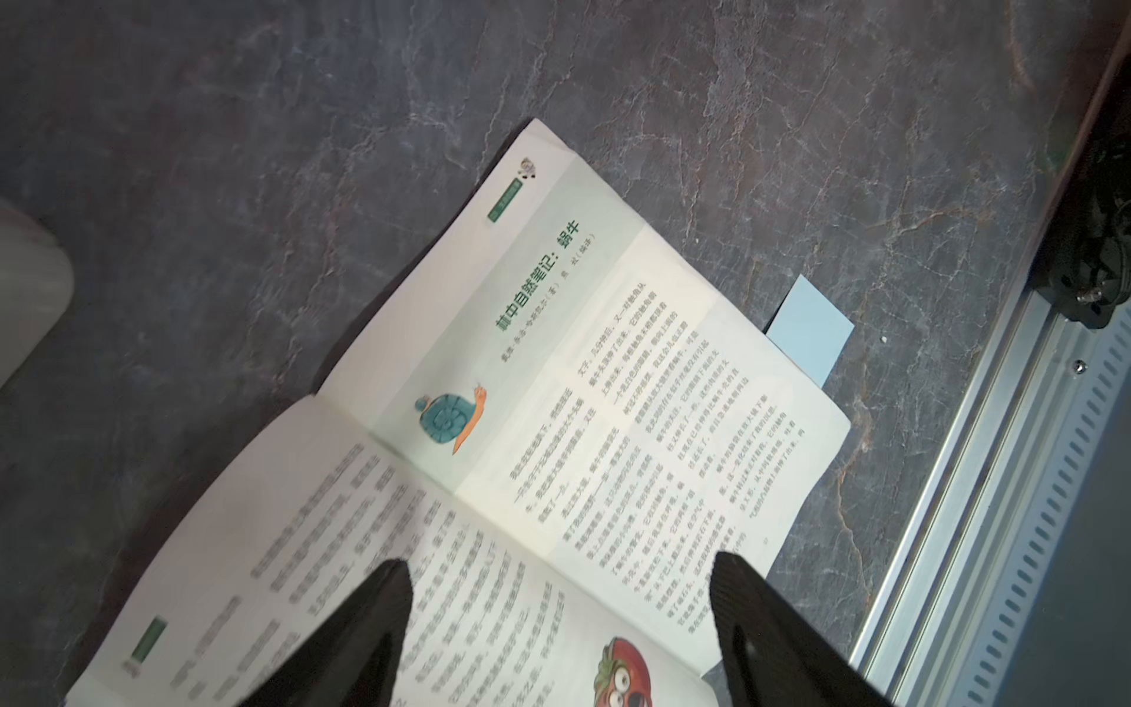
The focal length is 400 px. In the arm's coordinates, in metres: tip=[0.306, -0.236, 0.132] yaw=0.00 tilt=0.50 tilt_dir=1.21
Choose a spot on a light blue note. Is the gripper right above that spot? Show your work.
Light blue note: pixel (808, 331)
Where the gripper would land: (519, 451)
Gap right in the image ≈ 0.183 m
Gap up in the image ≈ 0.061 m
Image right, in the arm's axes = (cos(yaw), sin(yaw)) = (cos(0.00), sin(0.00)) = (1.000, 0.000)
Image up, in the arm's axes = (-sin(yaw), cos(yaw)) = (0.000, 1.000)
Move = gap right × image right + gap up × image up = 0.183 × (1.000, 0.000) + 0.061 × (0.000, 1.000) = (0.183, 0.061) m
New position = tip + move = (0.306, -0.236) + (0.183, 0.061) = (0.489, -0.175) m
Distance to move = √(0.183² + 0.061²) = 0.193 m
Lined up (within 0.02 m)? 0.193 ≥ 0.02, so no
